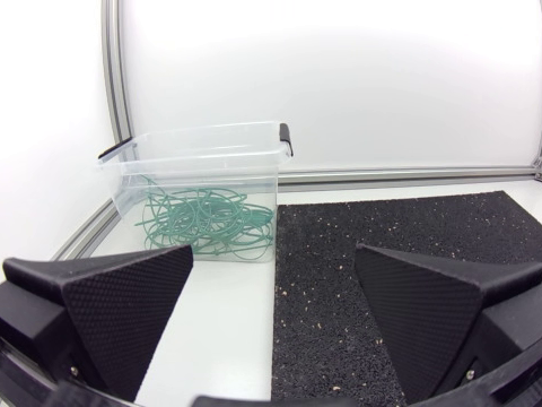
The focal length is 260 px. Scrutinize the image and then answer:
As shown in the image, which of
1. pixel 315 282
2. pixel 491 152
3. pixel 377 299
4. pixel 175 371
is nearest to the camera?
pixel 377 299

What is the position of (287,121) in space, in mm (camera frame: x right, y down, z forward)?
(37, -183, 553)

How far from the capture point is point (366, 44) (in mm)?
455

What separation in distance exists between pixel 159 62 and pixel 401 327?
629 mm

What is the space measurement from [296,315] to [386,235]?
21.3 centimetres

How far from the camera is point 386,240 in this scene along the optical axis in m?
0.38

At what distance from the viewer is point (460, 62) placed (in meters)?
0.45

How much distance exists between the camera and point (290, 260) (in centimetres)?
36.1

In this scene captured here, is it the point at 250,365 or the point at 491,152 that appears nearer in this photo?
the point at 250,365

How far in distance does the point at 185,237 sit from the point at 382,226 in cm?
32.2

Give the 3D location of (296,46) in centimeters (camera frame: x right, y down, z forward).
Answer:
(5.4, -33.0, 46.9)

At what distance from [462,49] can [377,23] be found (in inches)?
9.99

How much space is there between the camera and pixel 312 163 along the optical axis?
60.0cm

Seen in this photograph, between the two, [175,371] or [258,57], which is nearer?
[175,371]

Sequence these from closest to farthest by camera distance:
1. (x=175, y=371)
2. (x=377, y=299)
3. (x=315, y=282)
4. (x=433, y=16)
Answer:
(x=377, y=299) → (x=175, y=371) → (x=315, y=282) → (x=433, y=16)

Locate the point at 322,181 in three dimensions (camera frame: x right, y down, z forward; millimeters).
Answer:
(118, -50, 579)

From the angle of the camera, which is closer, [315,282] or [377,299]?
[377,299]

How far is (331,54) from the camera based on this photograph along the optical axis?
474 millimetres

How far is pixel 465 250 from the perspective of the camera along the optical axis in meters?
0.33

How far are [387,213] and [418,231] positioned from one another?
0.08m

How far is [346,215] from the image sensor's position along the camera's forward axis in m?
0.46

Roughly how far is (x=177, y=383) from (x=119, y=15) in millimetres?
705

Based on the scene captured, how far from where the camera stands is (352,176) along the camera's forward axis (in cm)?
56.6
